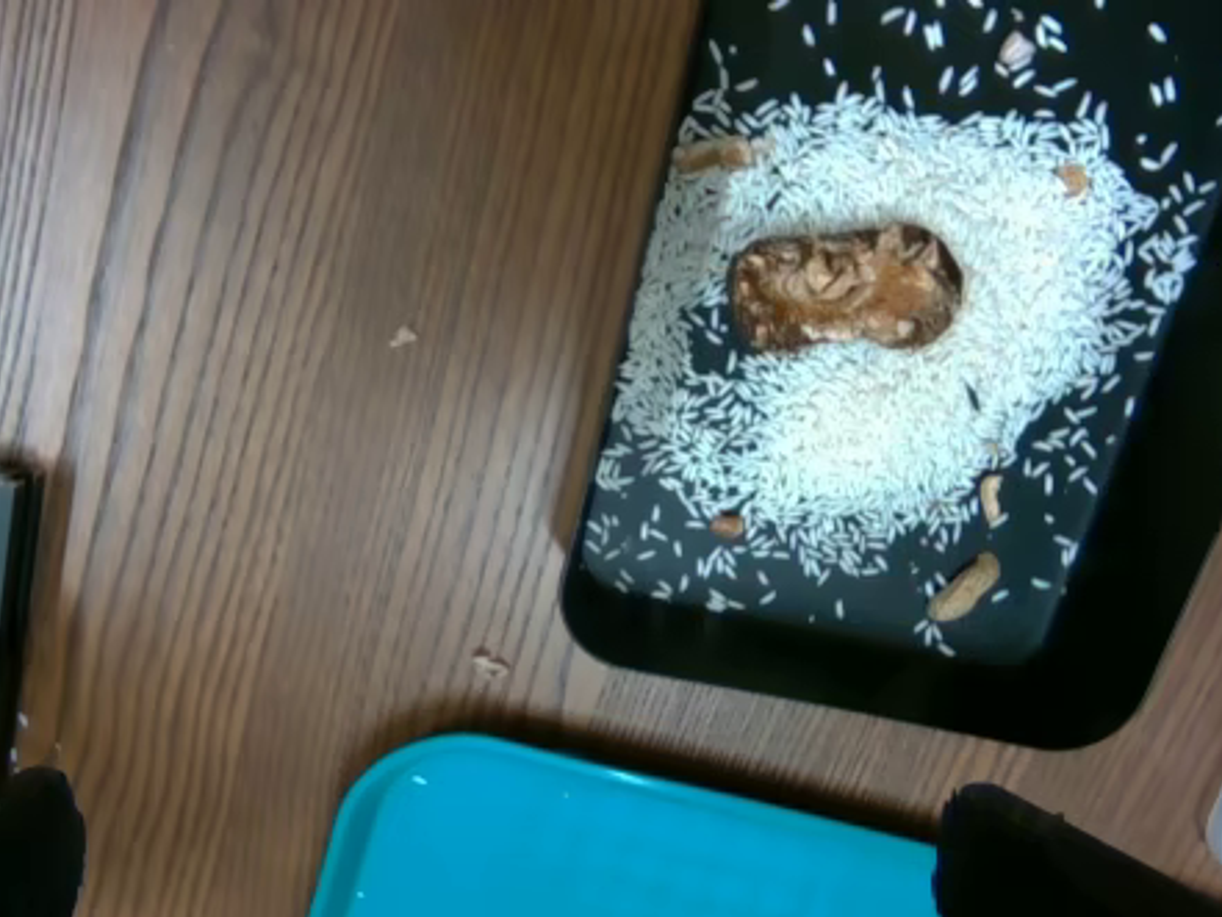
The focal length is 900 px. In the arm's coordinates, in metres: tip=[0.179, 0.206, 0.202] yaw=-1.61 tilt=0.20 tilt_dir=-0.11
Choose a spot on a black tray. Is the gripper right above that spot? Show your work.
Black tray: pixel (1048, 688)
Going straight down, the gripper lands at: (502, 440)
Offset right in the image ~ 0.188 m
Offset up in the image ~ -0.083 m
Image right, in the arm's axes = (cos(yaw), sin(yaw)) = (cos(-1.61), sin(-1.61)) = (-0.039, -0.999)
Image up, in the arm's axes = (-sin(yaw), cos(yaw)) = (0.999, -0.039)
Move = offset right * image right + offset up * image up = 0.188 * (-0.039, -0.999) + (-0.083) * (0.999, -0.039) = (-0.090, -0.185) m
Target = tip + move = (0.179, 0.206) + (-0.090, -0.185) = (0.089, 0.021) m
Distance to move = sqrt((-0.090)**2 + (-0.185)**2) = 0.206 m
Lined up (within 0.02 m)? 0.206 >= 0.02, so no
